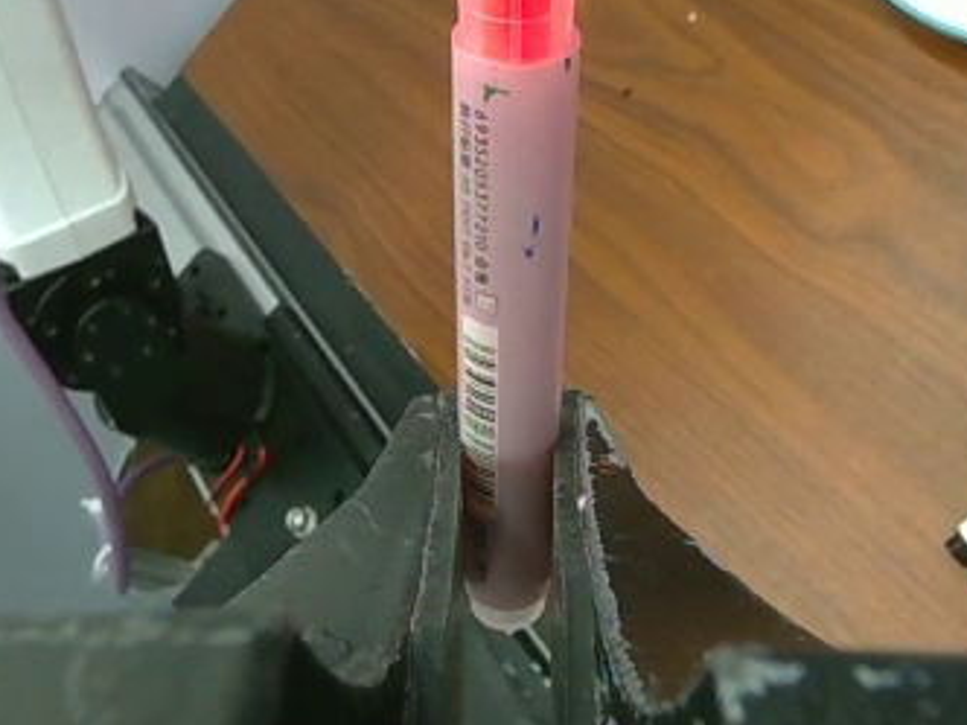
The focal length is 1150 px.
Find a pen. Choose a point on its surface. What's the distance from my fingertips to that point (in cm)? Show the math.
Where the fingertips would meet: pixel (510, 424), depth ≈ 14.9 cm
Pen: pixel (514, 36), depth ≈ 9.5 cm
Ahead = object depth − fingertip depth = 9.5 − 14.9 = -5.4 cm
Right of the fingertips ≈ 0.1 cm
Down from the fingertips ≈ -3.9 cm
Total distance = √(ahead² + right² + down²) = √((-5.4)² + 0.1² + (-3.9)²) = 6.7 cm
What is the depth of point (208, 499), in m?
0.540
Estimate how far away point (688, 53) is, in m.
0.493
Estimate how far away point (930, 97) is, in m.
0.420
